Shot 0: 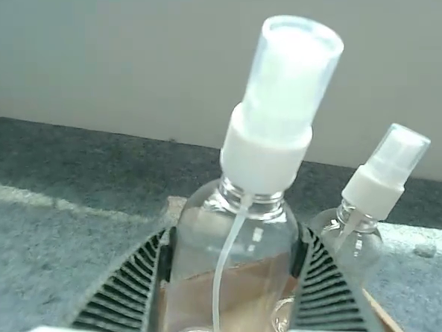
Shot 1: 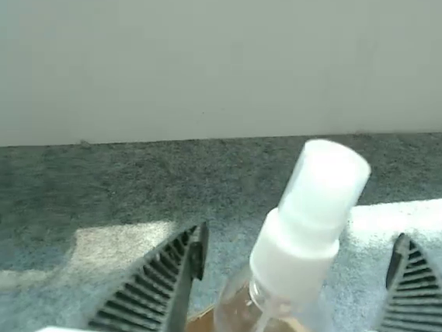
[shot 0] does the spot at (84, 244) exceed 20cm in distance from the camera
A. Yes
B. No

A

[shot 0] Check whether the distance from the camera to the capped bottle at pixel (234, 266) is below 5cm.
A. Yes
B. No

B

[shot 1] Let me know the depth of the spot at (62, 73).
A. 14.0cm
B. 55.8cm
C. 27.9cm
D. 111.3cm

C

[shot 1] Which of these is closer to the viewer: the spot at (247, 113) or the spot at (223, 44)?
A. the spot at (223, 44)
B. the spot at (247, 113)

A

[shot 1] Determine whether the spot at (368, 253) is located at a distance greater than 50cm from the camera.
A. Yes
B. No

B

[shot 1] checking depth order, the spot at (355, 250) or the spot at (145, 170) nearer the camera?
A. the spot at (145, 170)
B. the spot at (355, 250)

B

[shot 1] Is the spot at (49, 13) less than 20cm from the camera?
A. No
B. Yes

A

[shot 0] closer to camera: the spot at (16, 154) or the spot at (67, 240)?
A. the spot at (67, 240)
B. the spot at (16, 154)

A

